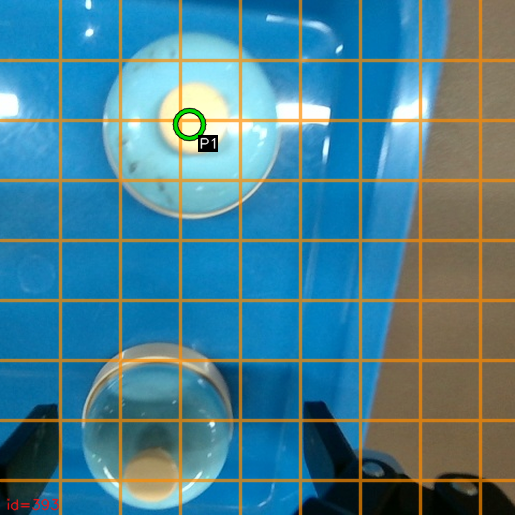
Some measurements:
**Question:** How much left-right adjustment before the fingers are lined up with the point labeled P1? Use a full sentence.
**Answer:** The left/right displacement of the point labeled P1 relative to the tool tip is 0.5 cm to the right.

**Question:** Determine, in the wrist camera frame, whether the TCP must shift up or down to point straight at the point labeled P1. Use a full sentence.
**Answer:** From the wrist cam's viewpoint, getting the tool on the point labeled P1 means going up.

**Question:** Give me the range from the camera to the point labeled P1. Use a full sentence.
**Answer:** In camera coordinates, the point labeled P1 has a depth of 11.9 cm.

